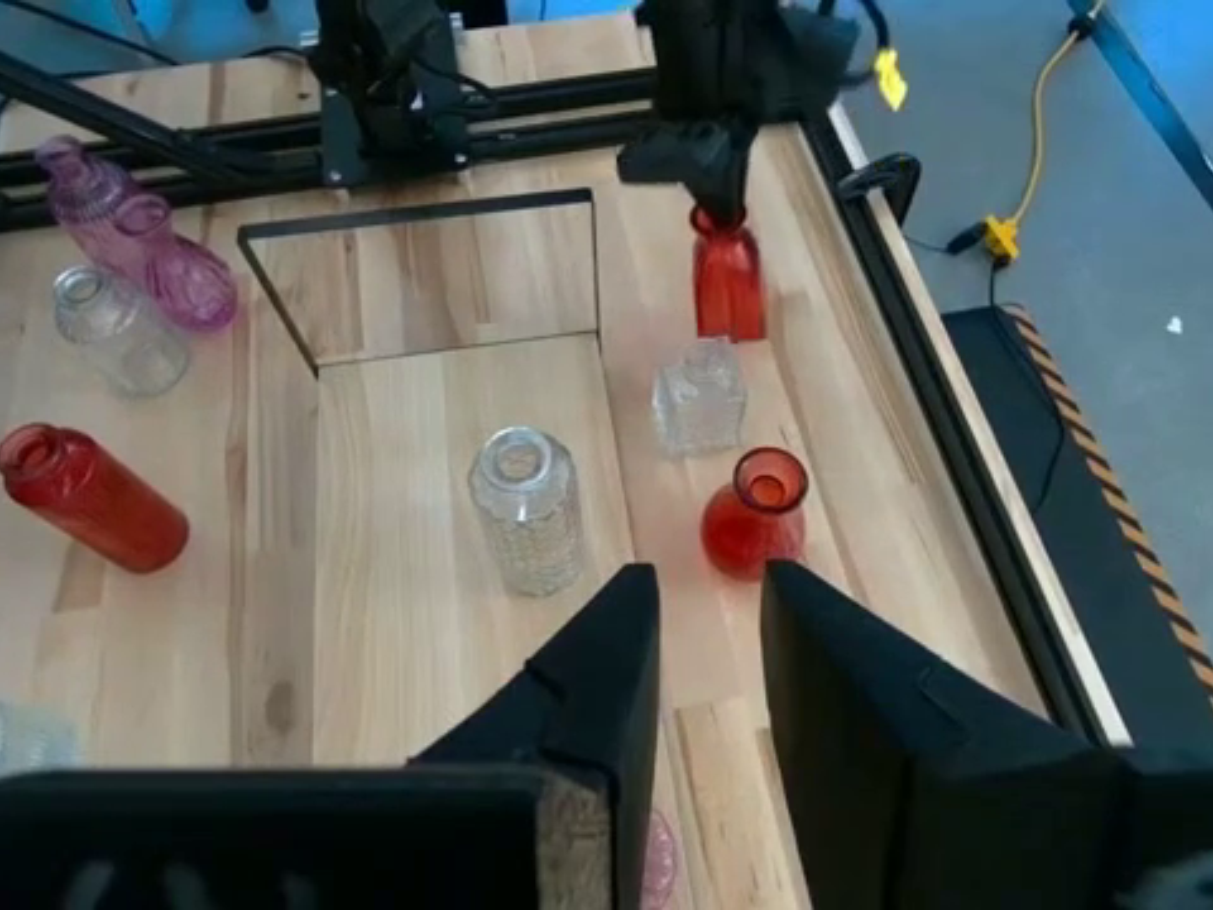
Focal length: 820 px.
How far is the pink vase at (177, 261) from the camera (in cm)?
57.7
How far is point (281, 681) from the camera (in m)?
0.52
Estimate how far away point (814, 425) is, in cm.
61.0
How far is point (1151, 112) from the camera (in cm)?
204.2
